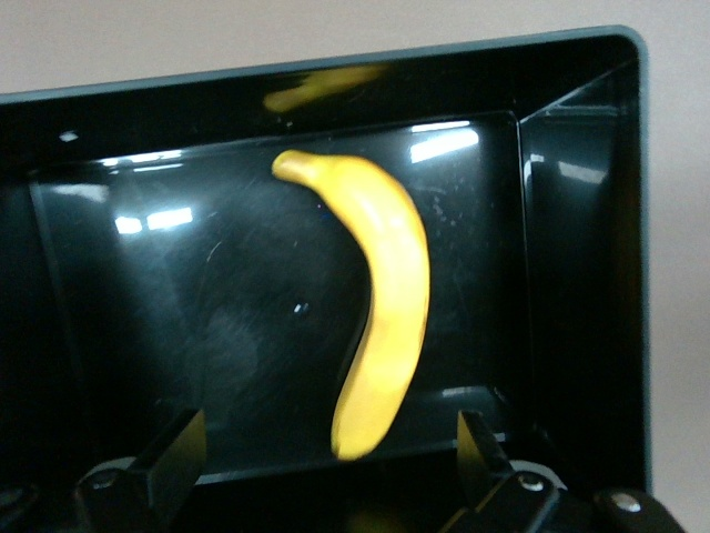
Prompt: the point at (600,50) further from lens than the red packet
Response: No red packet in view, so I can't say.

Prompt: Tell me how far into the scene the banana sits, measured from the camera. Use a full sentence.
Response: The banana is at a depth of 9.3 inches.

